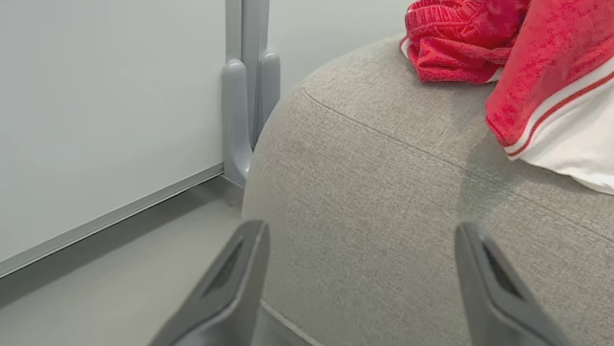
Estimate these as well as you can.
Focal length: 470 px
Operator: Would you say the point at (447, 74) is behind the jersey at (596, 8), depth-wise, from the camera's view?
Robot: Yes
Operator: What is the depth value of the shorts at (461, 25) (centimeters)? Digits only.
Robot: 35.0
Operator: What depth would a depth sensor at the camera report for the point at (506, 144) (centimeters)? Digits only.
Robot: 26.1
